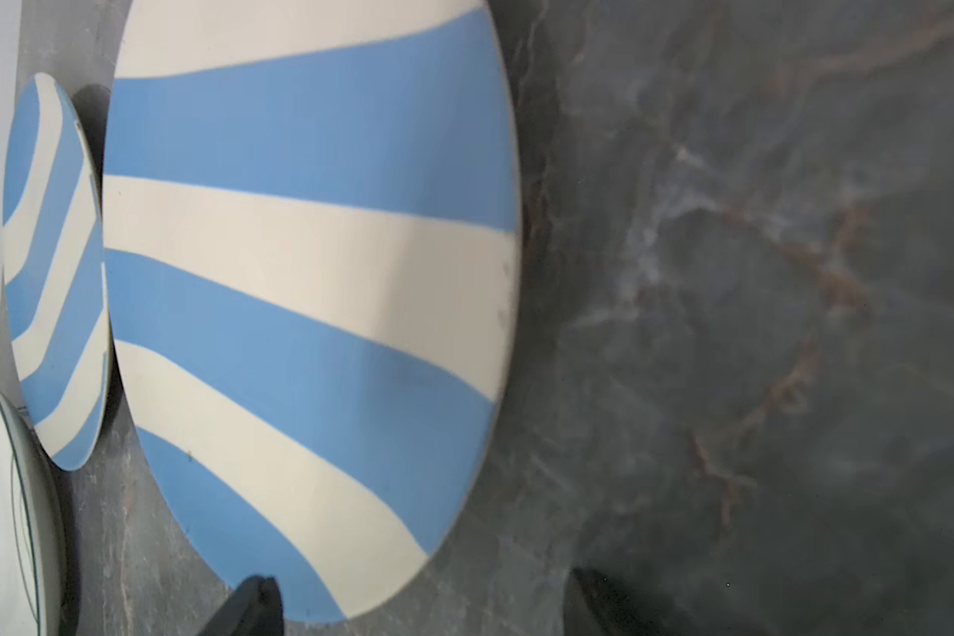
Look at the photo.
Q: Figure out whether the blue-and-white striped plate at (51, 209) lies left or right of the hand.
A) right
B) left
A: B
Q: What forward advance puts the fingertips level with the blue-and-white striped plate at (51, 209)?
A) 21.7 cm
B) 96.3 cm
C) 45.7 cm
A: A
